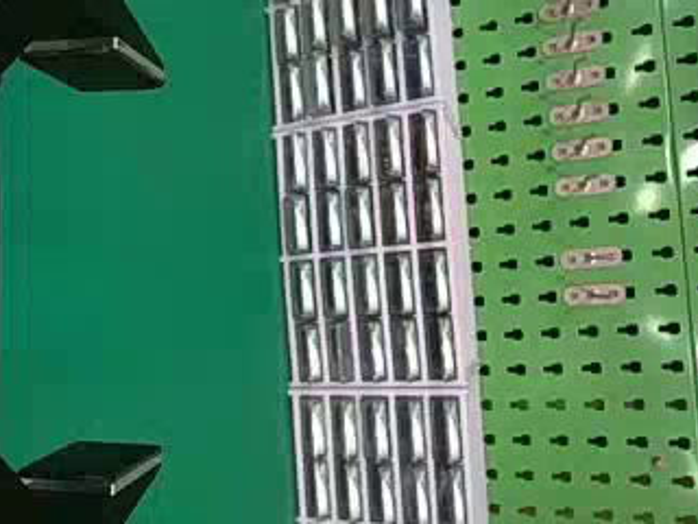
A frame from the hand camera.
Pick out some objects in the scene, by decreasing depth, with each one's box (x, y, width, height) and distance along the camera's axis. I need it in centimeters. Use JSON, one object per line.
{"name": "beige metal hook plate", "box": [552, 138, 61, 24], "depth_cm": 64.5}
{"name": "beige metal hook plate", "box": [541, 31, 61, 26], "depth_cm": 64.3}
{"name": "beige metal hook plate", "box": [550, 100, 61, 27], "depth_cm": 64.3}
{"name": "beige metal hook plate", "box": [556, 175, 61, 21], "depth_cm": 64.2}
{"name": "beige metal hook plate", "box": [547, 66, 62, 26], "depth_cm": 64.1}
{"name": "beige metal hook plate", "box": [563, 284, 63, 22], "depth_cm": 64.0}
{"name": "beige metal hook plate", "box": [561, 247, 63, 24], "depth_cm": 63.6}

